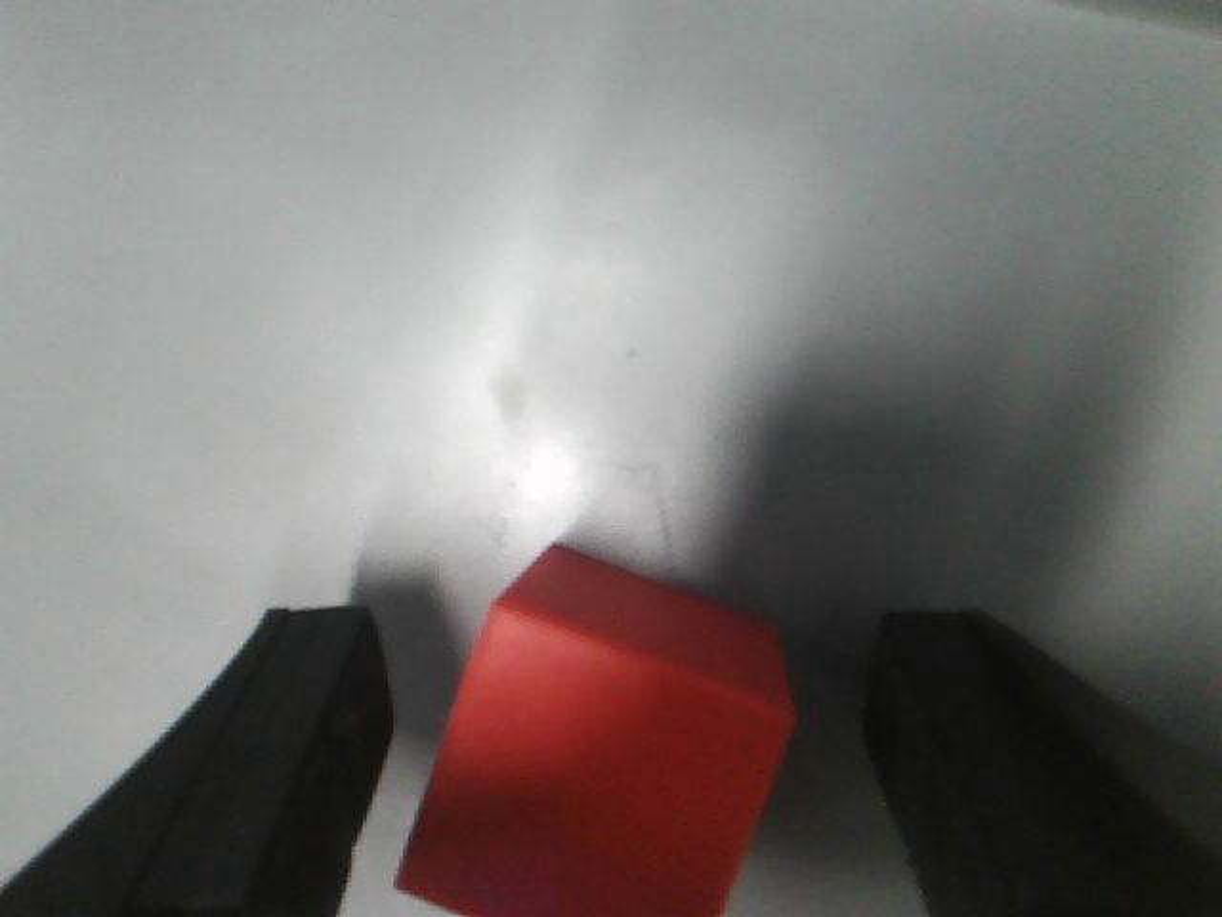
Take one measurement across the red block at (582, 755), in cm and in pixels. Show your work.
Actual size ≈ 3.4 cm
Endpoints: (456, 708), (756, 821)
Size in the image = √((756 - 456)² + (821 - 708)²) = 321 px
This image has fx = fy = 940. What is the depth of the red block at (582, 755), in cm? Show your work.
Depth = focal length · actual size / size in the image = 940 · 3.4 / 321 = 10.0 cm
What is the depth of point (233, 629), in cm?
14.9
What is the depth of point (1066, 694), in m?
0.10
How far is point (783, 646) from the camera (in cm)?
13.6
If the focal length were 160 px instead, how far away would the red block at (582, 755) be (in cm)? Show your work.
Depth = focal length · actual size / size in the image = 160 · 3.4 / 321 = 1.7 cm
